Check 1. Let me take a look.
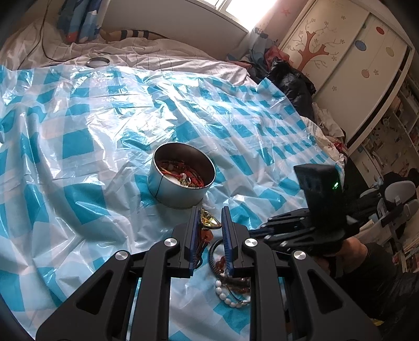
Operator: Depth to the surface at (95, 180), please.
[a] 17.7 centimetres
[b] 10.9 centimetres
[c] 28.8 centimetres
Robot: a
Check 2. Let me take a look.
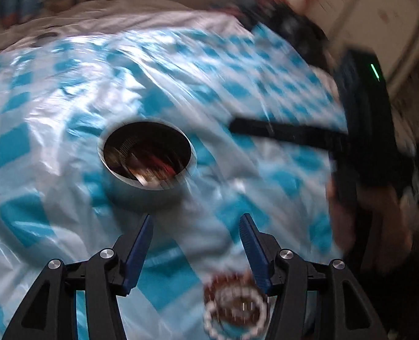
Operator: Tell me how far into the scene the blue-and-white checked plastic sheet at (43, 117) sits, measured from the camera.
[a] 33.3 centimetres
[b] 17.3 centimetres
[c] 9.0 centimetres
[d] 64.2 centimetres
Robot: b
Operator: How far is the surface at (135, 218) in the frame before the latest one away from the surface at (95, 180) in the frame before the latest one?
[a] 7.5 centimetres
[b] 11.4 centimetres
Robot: a
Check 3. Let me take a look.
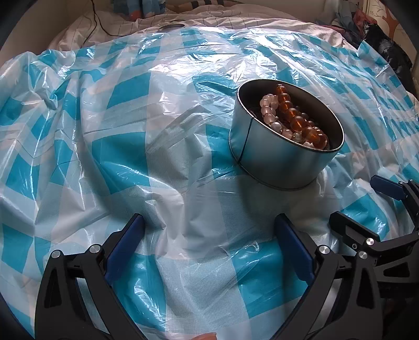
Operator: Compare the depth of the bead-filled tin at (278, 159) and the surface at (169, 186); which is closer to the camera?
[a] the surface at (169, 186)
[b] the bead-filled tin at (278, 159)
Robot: b
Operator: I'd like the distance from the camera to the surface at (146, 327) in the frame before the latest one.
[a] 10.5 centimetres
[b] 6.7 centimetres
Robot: a
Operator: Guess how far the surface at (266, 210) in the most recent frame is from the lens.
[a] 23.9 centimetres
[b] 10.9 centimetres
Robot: b
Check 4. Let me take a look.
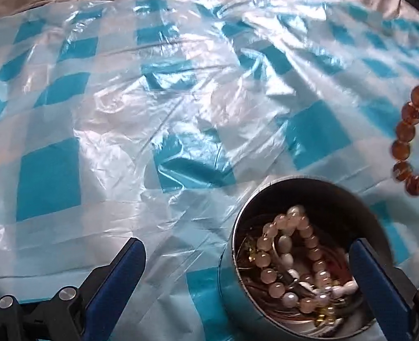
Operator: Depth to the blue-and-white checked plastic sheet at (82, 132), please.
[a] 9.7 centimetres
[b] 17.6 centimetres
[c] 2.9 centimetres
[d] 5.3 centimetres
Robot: b
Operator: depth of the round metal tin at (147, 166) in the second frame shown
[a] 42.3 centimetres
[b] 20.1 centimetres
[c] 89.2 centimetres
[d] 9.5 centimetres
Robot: b
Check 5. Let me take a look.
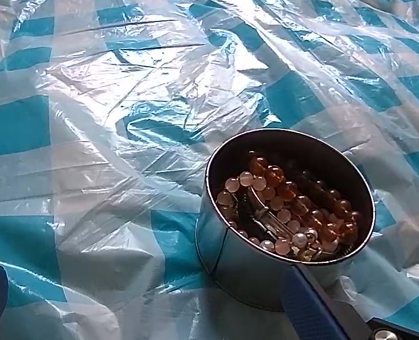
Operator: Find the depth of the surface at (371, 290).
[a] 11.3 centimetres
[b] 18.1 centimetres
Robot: b
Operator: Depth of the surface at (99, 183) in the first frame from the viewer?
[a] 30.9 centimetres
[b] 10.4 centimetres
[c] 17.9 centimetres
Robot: c
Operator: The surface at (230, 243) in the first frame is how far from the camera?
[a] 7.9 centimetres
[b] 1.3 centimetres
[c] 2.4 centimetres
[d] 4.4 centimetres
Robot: a
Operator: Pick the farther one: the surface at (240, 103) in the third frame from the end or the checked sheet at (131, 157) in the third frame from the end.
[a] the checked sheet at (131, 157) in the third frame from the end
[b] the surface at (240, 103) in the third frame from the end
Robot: a
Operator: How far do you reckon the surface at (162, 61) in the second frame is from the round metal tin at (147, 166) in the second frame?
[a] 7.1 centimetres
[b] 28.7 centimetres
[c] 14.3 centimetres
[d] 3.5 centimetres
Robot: b
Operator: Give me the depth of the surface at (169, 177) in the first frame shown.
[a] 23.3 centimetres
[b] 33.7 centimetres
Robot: a
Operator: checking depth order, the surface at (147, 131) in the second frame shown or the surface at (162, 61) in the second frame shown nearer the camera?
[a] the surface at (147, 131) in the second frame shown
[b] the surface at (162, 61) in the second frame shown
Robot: a
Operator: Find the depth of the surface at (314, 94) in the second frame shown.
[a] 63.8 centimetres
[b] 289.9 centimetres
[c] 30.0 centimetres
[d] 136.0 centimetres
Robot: a
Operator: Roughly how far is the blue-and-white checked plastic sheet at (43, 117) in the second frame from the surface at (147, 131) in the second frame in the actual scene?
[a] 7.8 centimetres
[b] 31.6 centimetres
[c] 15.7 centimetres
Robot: c
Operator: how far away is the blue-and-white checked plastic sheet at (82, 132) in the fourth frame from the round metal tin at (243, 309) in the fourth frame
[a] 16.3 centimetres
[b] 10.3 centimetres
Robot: a
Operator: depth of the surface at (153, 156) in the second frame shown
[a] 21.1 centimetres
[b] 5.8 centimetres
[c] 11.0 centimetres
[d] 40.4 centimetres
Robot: a
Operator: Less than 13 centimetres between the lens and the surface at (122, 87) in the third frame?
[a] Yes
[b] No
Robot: b
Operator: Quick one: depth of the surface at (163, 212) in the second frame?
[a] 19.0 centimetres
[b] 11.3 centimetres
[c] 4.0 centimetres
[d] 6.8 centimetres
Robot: a
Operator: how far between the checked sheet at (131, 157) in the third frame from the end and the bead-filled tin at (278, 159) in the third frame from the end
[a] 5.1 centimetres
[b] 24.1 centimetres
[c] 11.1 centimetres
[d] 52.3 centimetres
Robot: c
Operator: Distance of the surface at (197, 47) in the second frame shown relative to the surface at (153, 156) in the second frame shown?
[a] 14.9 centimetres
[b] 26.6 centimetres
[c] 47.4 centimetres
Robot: c
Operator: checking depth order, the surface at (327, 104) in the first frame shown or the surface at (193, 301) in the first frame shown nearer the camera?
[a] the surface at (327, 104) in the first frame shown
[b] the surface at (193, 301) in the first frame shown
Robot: b
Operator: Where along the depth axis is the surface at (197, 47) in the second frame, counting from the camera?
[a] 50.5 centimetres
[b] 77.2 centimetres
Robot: a
